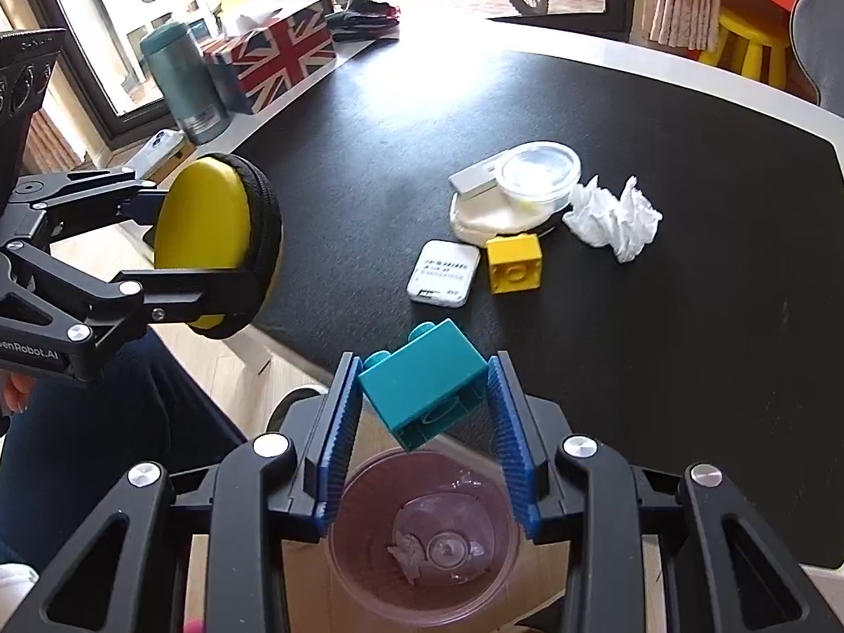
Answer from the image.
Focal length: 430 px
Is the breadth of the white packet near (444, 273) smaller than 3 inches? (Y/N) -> Y
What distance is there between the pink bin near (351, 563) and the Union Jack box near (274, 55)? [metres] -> 0.63 metres
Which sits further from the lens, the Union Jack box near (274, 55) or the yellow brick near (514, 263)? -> the Union Jack box
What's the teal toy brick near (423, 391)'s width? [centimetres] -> 3 centimetres
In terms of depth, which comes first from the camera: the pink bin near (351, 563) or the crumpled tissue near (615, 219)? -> the crumpled tissue
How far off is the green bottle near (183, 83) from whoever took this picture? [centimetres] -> 42 centimetres
